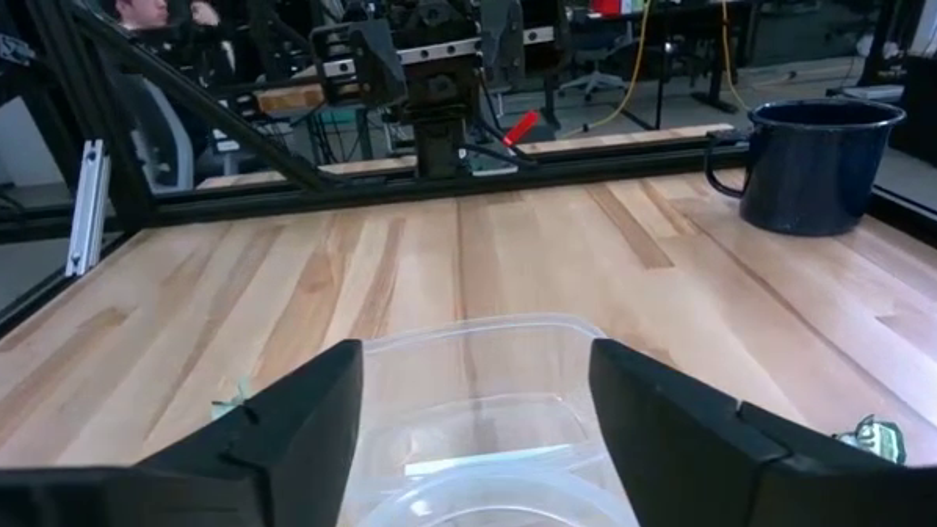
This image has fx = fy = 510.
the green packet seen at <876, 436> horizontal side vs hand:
right
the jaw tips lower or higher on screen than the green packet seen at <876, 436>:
higher
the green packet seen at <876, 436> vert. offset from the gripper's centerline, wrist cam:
8.7 cm down
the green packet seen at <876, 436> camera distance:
22.2 cm
